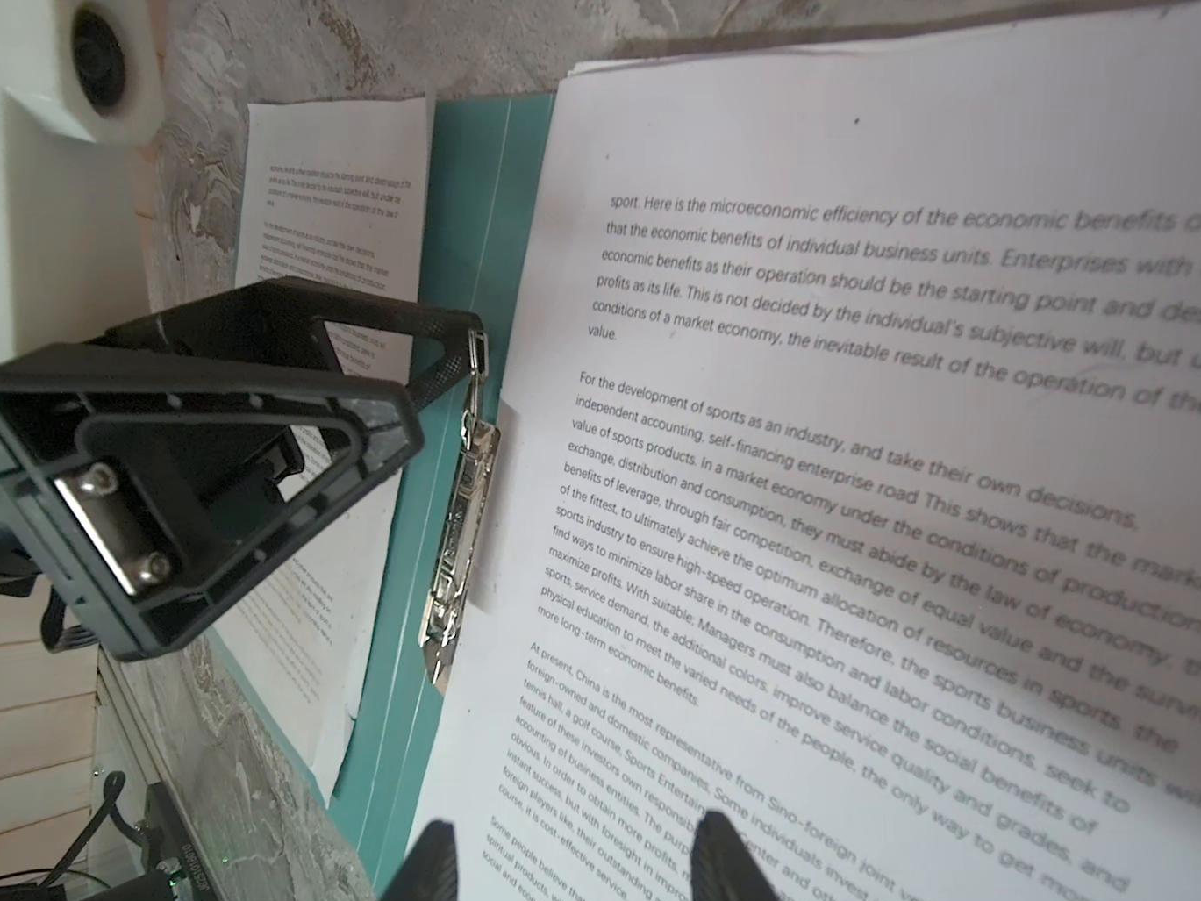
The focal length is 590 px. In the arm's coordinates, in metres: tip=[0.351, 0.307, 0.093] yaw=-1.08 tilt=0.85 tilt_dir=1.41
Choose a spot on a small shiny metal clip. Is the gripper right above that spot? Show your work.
Small shiny metal clip: at (446, 604)
Going straight down, the gripper lands at: (748, 729)
Offset right in the picture: about -0.113 m
Offset up in the picture: about 0.021 m
Picture right, in the arm's axes = (cos(yaw), sin(yaw)) = (cos(-1.08), sin(-1.08)) = (0.471, -0.882)
Picture up, in the arm's axes = (-sin(yaw), cos(yaw)) = (0.882, 0.471)
Move = offset right * picture right + offset up * picture up = -0.113 * (0.471, -0.882) + 0.021 * (0.882, 0.471) = (-0.035, 0.110) m
New position = tip + move = (0.351, 0.307) + (-0.035, 0.110) = (0.316, 0.417) m
Length of the move = sqrt((-0.035)^2 + 0.110^2) = 0.115 m
Lined up (within 0.02 m)? 0.115 >= 0.02, so no
